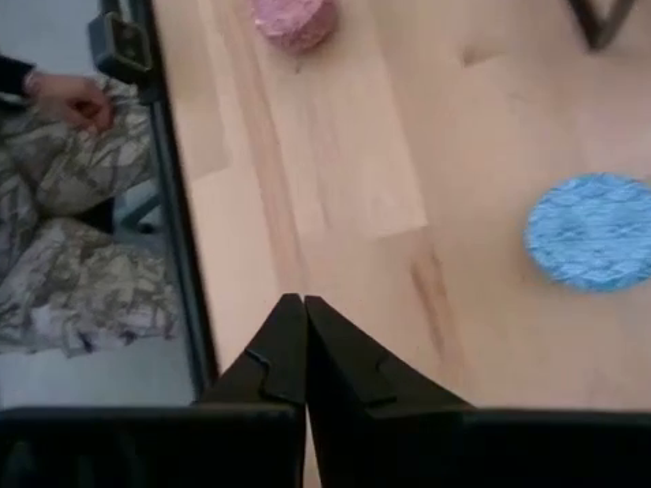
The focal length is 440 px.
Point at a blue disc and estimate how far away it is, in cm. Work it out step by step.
Pixel: (601, 229)
Endpoints: (599, 173), (599, 291)
Size in the image = 291 − 173 = 118 px
Real size ≈ 5.9 cm
Distance = focal length × real size / size in the image = 440 × 5.9 / 118 = 22.0 cm
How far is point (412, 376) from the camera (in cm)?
6.6
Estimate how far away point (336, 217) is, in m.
0.324
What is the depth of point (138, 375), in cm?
129.2
